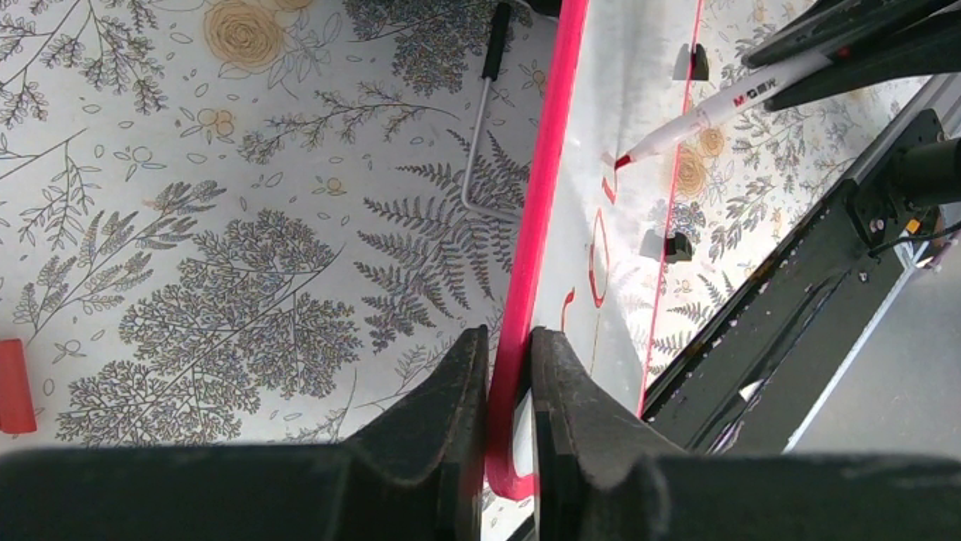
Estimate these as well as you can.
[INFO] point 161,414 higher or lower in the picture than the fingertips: lower
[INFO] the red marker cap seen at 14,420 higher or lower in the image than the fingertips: lower
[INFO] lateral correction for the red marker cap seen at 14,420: left
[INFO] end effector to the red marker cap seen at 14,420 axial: 3.6 cm
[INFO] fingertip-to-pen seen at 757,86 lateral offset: 7.9 cm to the right
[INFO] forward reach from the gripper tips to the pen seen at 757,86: 9.4 cm
